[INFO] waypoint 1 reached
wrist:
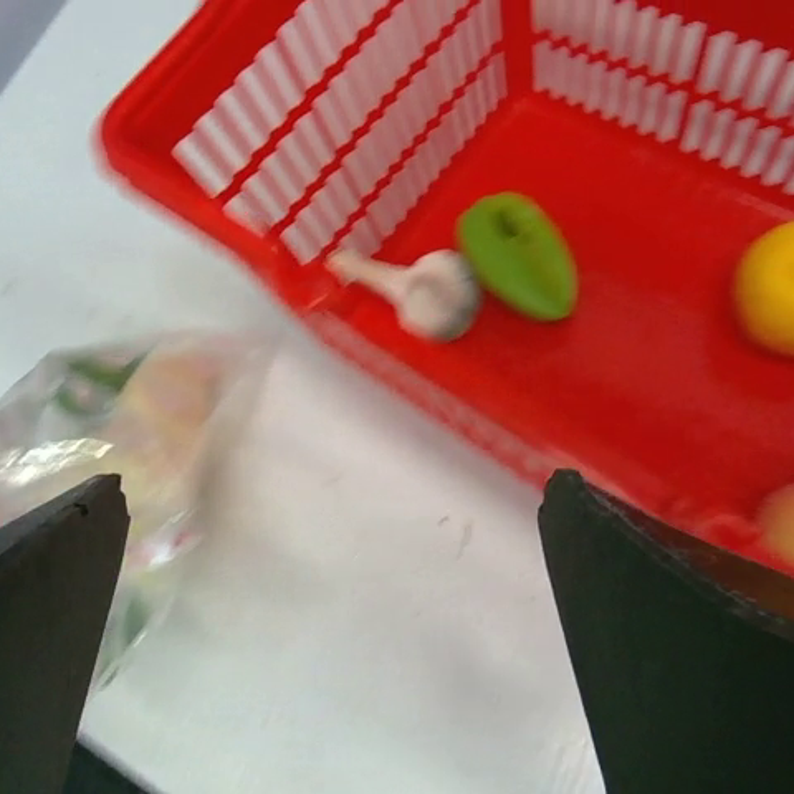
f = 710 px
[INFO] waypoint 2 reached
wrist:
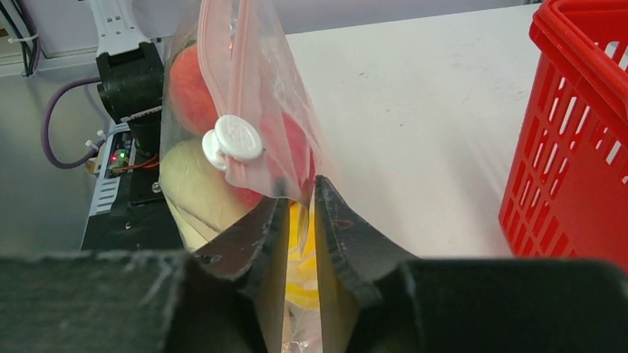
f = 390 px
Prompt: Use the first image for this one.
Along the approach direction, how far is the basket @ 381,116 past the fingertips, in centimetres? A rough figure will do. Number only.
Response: 34

